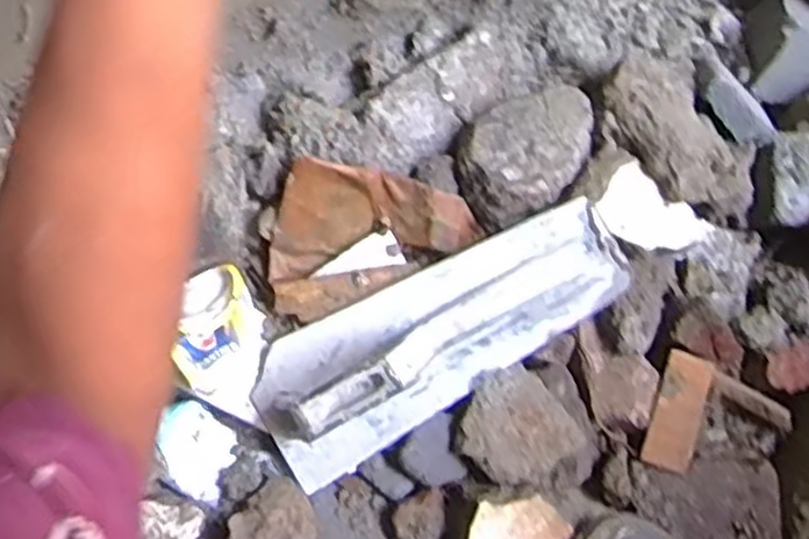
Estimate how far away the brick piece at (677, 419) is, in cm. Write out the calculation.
Opposite edges: (696, 356), (663, 469)
True span: about 9.0 cm
Apparent span = sqrt((696 - 663)^2 + (469 - 356)^2) = 118 px
Focal length: about 830 px
Depth = focal length * true span / apparent span = 830 * 9.0 / 118 = 63.3 cm
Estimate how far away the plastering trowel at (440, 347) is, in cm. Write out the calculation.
Opposite edges: (271, 434), (604, 224)
True span: about 28.7 cm
Apparent span = sqrt((604 - 271)^2 + (434 - 224)^2) = 394 px
Depth = focal length * true span / apparent span = 830 * 28.7 / 394 = 60.5 cm
